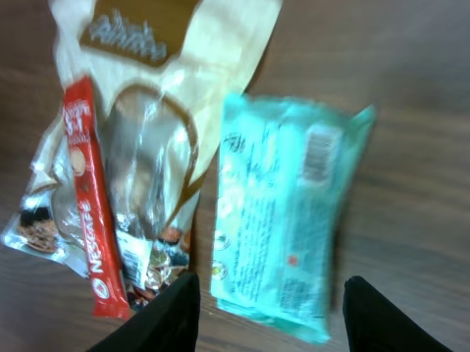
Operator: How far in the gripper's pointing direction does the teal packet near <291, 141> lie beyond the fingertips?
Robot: Approx. 8.4 centimeters.
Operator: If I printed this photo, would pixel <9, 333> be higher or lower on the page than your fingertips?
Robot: Lower.
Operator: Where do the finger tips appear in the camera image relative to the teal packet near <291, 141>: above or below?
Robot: Below.
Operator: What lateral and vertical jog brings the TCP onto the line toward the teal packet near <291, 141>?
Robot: 0.8 centimeters to the right, 1.8 centimeters up.
